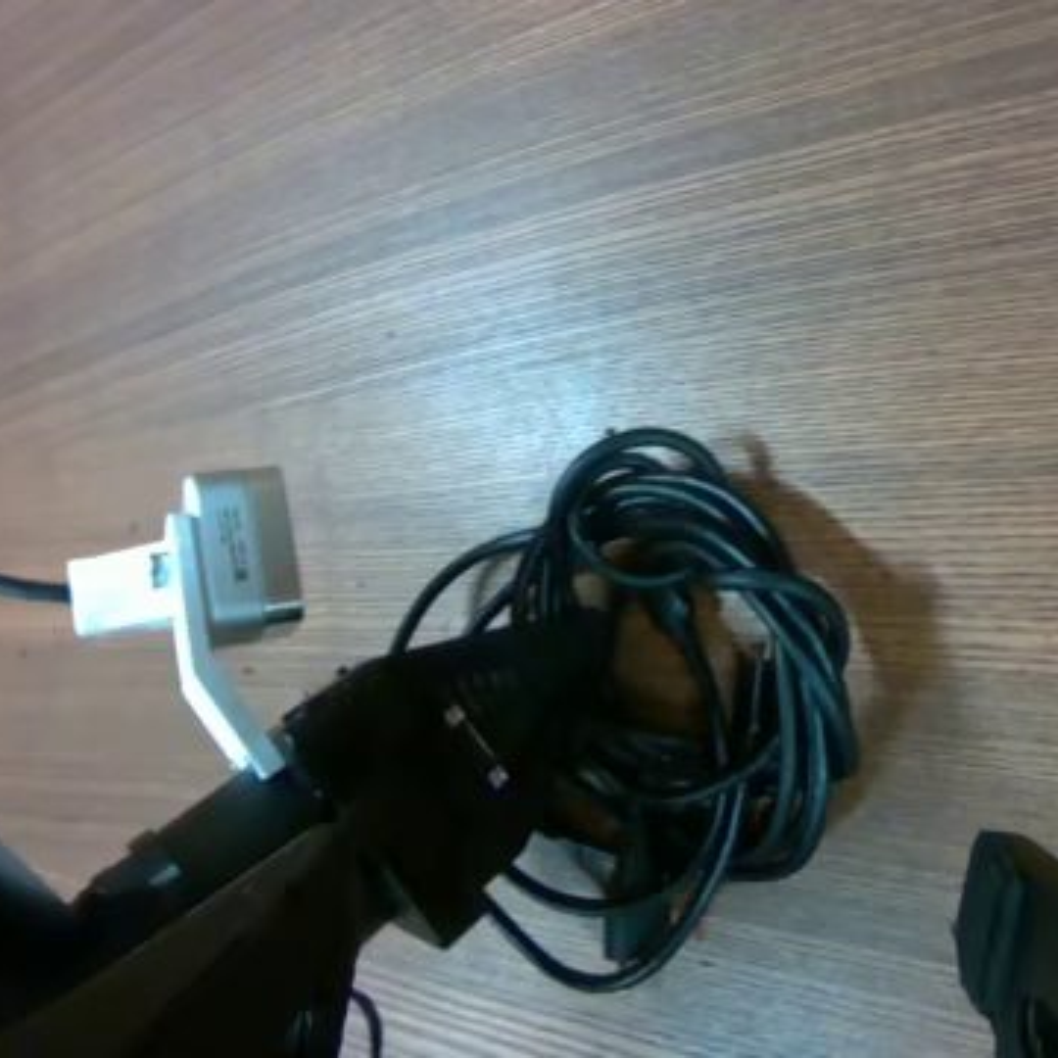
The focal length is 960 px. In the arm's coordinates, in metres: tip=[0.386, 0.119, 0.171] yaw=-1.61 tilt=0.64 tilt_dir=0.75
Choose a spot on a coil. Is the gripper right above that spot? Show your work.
Coil: at (700, 662)
Where the gripper would land: (995, 664)
Error right in the image ≈ -0.084 m
Error up in the image ≈ -0.004 m
Image right, in the arm's axes = (cos(yaw), sin(yaw)) = (cos(-1.61), sin(-1.61)) = (-0.039, -0.999)
Image up, in the arm's axes = (-sin(yaw), cos(yaw)) = (0.999, -0.039)
Move = error right × image right + error up × image up = -0.084 × (-0.039, -0.999) + (-0.004) × (0.999, -0.039) = (-0.001, 0.084) m
Goal = tip + move = (0.386, 0.119) + (-0.001, 0.084) = (0.385, 0.203) m
Distance to move = √((-0.001)² + 0.084²) = 0.084 m
Lined up (within 0.02 m)? 0.084 ≥ 0.02, so no
